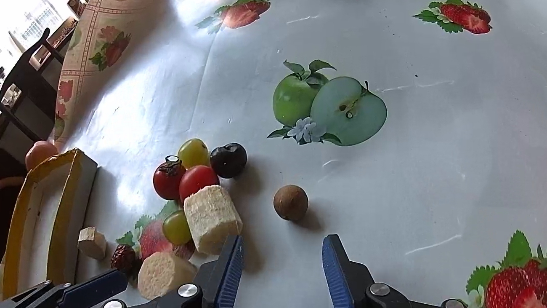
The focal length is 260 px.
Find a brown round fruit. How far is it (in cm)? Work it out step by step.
Pixel: (290, 202)
Edges: (273, 196), (308, 208)
Size in pixels = √((308 - 273)² + (208 - 196)²) = 37 px
True size ≈ 2.2 cm
Depth = focal length × true size / size in pixels = 260 × 2.2 / 37 = 15.5 cm
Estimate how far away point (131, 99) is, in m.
0.286
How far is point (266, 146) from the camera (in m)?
0.197
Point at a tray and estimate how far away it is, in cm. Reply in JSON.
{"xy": [60, 221], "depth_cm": 19.5}
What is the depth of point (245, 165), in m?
0.196
